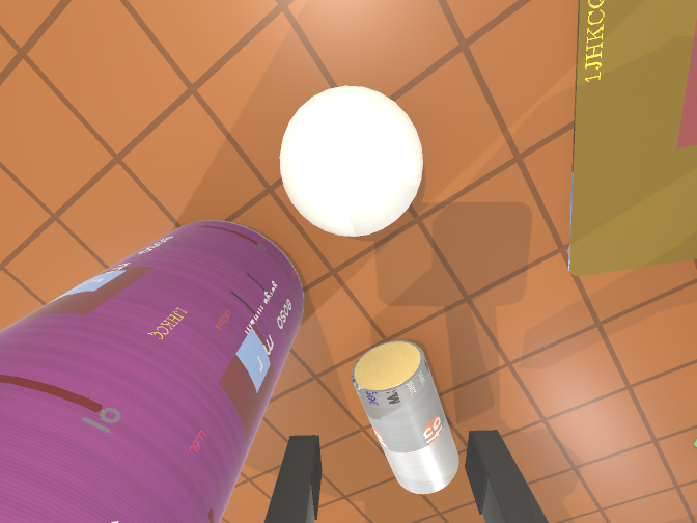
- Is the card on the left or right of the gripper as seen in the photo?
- Right.
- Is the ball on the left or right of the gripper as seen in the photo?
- Left.
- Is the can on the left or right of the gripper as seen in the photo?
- Left.
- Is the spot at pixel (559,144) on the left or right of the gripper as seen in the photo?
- Right.
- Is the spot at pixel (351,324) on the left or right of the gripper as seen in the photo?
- Left.
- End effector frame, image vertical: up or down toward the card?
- Up.
